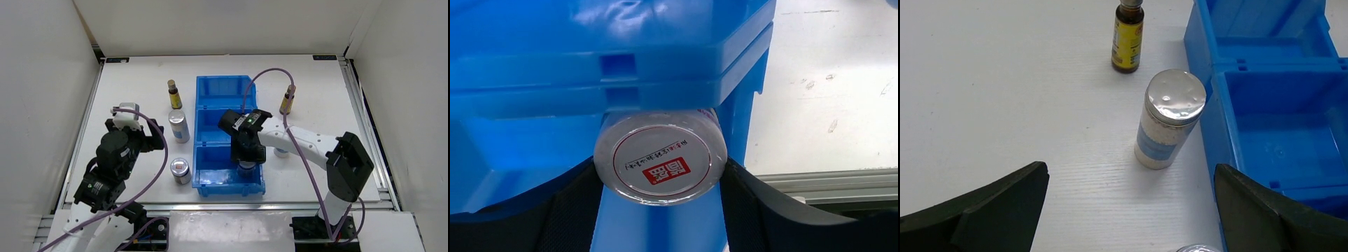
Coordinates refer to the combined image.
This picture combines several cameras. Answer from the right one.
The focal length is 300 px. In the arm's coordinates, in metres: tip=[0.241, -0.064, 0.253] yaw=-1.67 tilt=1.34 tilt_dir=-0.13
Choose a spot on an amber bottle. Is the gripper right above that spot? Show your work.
Amber bottle: at (1128, 23)
Going straight down, the gripper lands at: (1110, 236)
Error right in the image ≈ 0.008 m
Error up in the image ≈ 0.245 m
Image right, in the arm's axes = (cos(yaw), sin(yaw)) = (cos(-1.67), sin(-1.67)) = (-0.099, -0.995)
Image up, in the arm's axes = (-sin(yaw), cos(yaw)) = (0.995, -0.099)
Move = error right × image right + error up × image up = 0.008 × (-0.099, -0.995) + 0.245 × (0.995, -0.099) = (0.243, -0.032) m
New position = tip + move = (0.241, -0.064) + (0.243, -0.032) = (0.484, -0.096) m
Length of the move = √(0.243² + (-0.032)²) = 0.245 m
Lined up (within 0.02 m)? 0.245 ≥ 0.02, so no
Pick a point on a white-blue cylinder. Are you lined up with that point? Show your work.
White-blue cylinder: at (1169, 118)
Going straight down, the gripper lands at: (1110, 236)
Error right in the image ≈ 0.045 m
Error up in the image ≈ 0.085 m
Image right, in the arm's axes = (cos(yaw), sin(yaw)) = (cos(-1.67), sin(-1.67)) = (-0.099, -0.995)
Image up, in the arm's axes = (-sin(yaw), cos(yaw)) = (0.995, -0.099)
Move = error right × image right + error up × image up = 0.045 × (-0.099, -0.995) + 0.085 × (0.995, -0.099) = (0.080, -0.053) m
New position = tip + move = (0.241, -0.064) + (0.080, -0.053) = (0.321, -0.117) m
Length of the move = √(0.080² + (-0.053)²) = 0.096 m
Lined up (within 0.02 m)? 0.096 ≥ 0.02, so no
